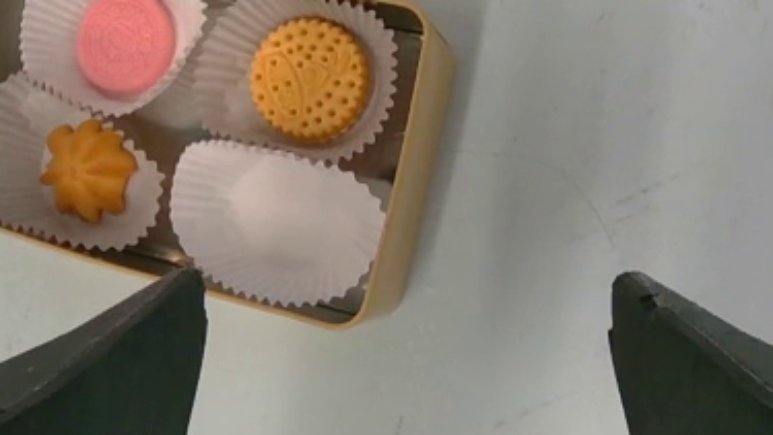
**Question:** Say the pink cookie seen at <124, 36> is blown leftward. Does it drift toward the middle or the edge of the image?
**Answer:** The edge.

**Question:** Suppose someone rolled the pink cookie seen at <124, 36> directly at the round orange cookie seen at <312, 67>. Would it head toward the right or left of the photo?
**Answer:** Right.

